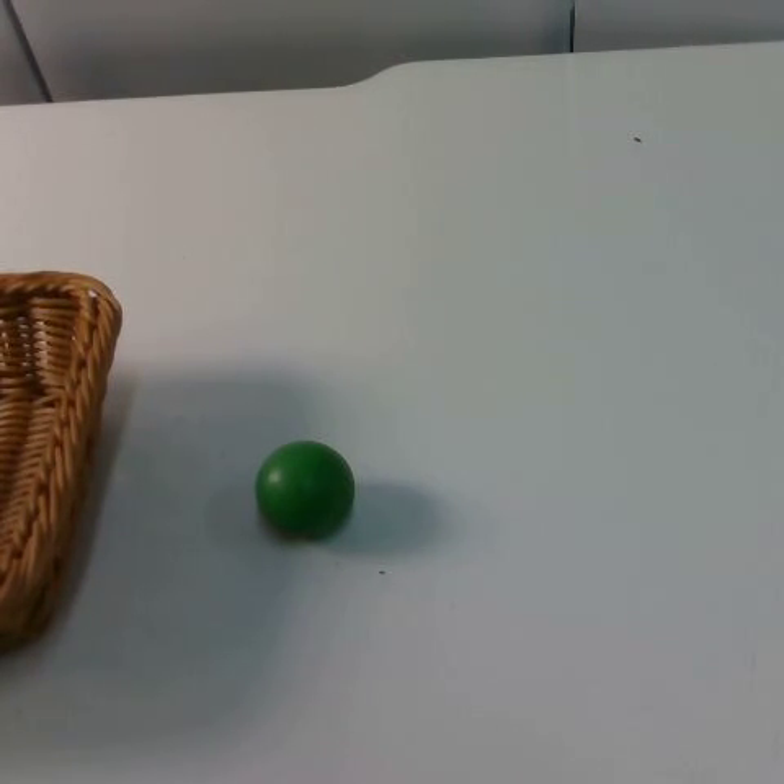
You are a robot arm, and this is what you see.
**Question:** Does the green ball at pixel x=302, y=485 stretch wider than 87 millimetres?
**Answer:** no

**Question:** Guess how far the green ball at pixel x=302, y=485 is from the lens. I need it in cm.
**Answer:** 44.3 centimetres

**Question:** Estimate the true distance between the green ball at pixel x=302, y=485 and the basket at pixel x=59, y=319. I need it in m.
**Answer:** 0.158 metres

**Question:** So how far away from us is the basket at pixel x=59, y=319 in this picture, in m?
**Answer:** 0.491 metres

